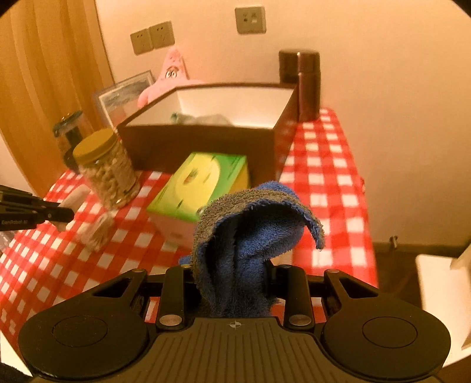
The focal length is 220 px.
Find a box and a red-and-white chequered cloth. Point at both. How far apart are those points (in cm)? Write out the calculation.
Box: pixel (205, 177), depth: about 29.1 cm
Red-and-white chequered cloth: pixel (69, 267), depth: about 30.3 cm
Difference across the image: about 30.0 cm
Depth difference = 30.3 - 29.1 = 1.2 cm
Distance = sqrt(difference across the image^2 + depth difference^2) = sqrt(30.0^2 + 1.2^2) = 30.0 cm
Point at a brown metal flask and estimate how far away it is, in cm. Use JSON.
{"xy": [300, 65], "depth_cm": 45.1}
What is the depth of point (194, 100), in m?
0.57
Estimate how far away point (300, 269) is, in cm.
10.0
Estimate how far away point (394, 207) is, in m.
0.81
